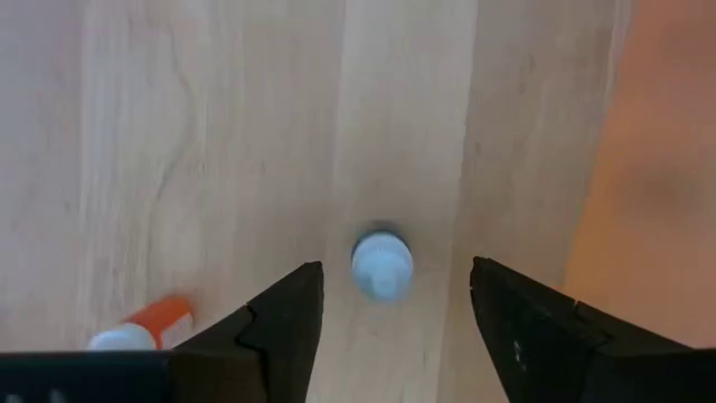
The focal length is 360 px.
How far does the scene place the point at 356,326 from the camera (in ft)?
0.44

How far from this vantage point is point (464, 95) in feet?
0.42

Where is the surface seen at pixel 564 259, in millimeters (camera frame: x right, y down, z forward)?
(74, 20, 132)

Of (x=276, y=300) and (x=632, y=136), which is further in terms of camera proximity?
(x=632, y=136)

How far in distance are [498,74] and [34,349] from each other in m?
0.20

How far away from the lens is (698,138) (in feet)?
0.41

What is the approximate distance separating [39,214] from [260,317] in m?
0.12

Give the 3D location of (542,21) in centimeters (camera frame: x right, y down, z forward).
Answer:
(6.2, -6.3, 12.4)

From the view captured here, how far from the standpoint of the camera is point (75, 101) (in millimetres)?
130

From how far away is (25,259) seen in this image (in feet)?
0.45

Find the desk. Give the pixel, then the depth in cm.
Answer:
(201, 133), 13.0 cm

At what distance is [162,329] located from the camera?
116 millimetres

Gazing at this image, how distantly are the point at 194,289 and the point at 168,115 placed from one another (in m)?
0.06

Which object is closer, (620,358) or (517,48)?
(620,358)

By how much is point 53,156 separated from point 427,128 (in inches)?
5.41

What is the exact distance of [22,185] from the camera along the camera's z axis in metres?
0.13

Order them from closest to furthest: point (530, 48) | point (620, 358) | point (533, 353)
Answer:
point (620, 358), point (533, 353), point (530, 48)

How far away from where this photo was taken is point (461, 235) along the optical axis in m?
0.13

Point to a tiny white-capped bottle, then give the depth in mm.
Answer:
[382, 265], 98 mm
